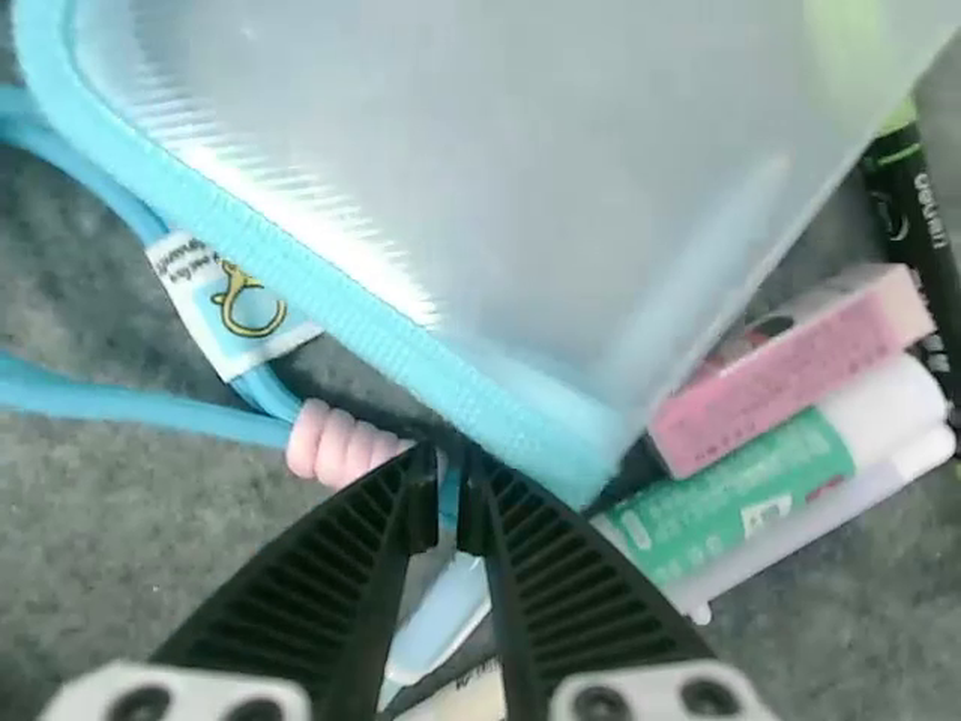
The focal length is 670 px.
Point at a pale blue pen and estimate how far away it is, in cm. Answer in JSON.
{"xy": [437, 622], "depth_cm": 15.8}
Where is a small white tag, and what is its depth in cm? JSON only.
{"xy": [227, 293], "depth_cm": 15.4}
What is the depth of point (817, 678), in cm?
17.4
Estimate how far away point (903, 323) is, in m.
0.149
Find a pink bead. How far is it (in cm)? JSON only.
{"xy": [338, 445], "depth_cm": 15.6}
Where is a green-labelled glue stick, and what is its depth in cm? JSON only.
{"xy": [751, 481], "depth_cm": 15.5}
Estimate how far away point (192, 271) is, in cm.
15.2
